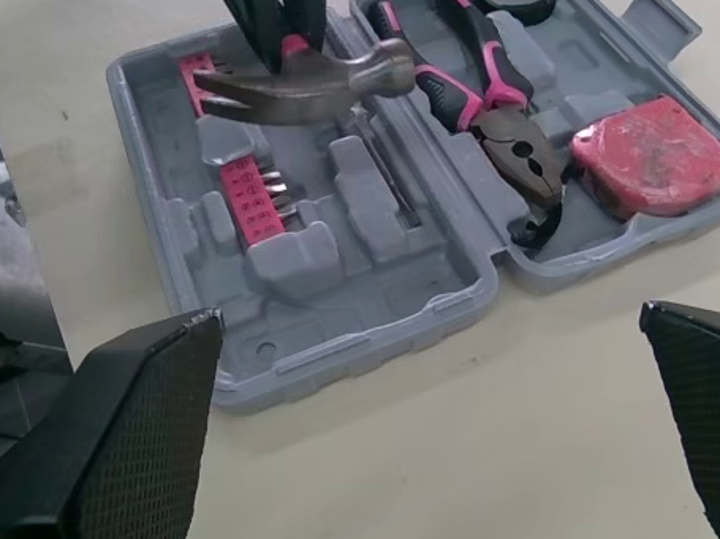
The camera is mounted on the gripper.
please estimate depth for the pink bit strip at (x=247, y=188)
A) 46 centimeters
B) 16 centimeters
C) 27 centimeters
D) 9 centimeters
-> C
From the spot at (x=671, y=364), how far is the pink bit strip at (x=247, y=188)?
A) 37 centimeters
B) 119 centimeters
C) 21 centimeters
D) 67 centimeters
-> C
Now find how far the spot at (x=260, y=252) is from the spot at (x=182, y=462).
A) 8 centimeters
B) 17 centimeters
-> B
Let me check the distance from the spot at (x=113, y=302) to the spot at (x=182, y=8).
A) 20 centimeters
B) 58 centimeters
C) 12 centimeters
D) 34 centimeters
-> A
